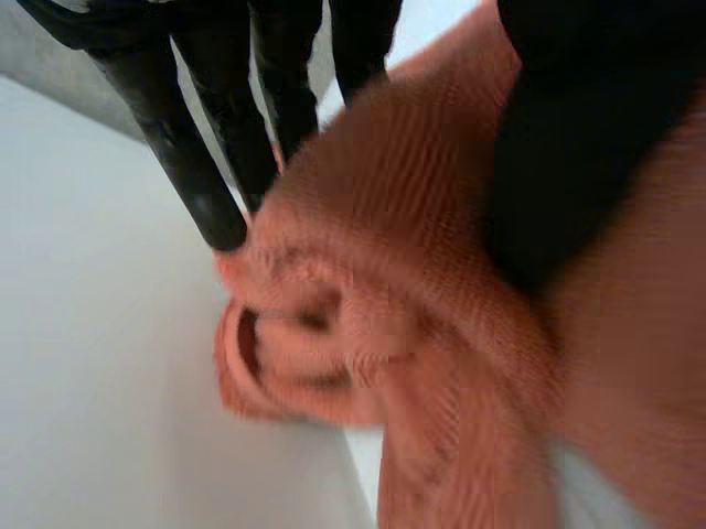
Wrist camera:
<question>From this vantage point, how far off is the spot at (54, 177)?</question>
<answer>roughly 33.4 centimeters</answer>
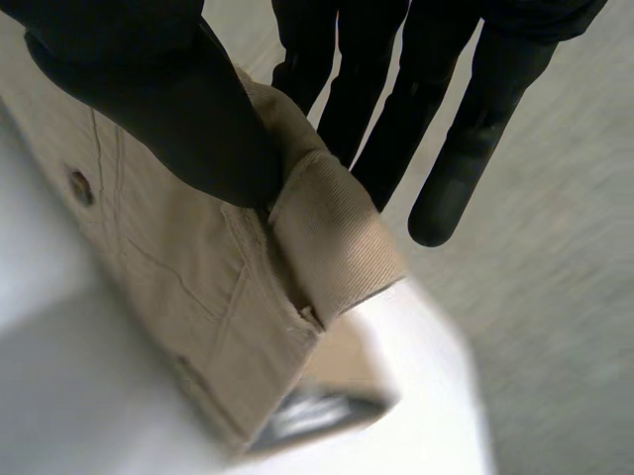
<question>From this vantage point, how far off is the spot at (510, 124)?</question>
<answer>roughly 61.6 centimeters</answer>
